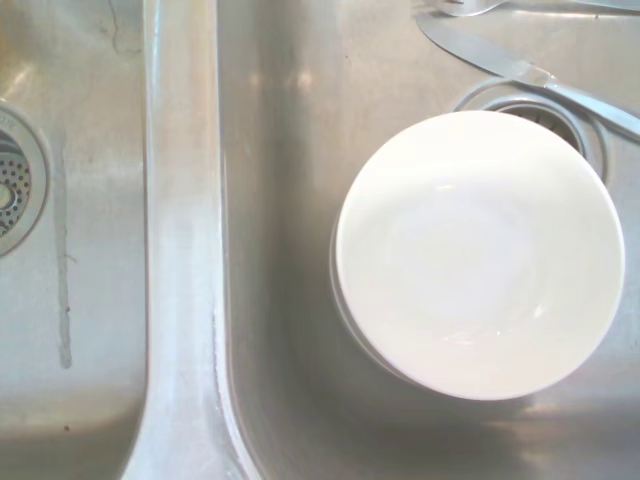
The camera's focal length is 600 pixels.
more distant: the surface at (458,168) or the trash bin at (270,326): trash bin not found
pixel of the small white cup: not in this picture
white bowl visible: YES
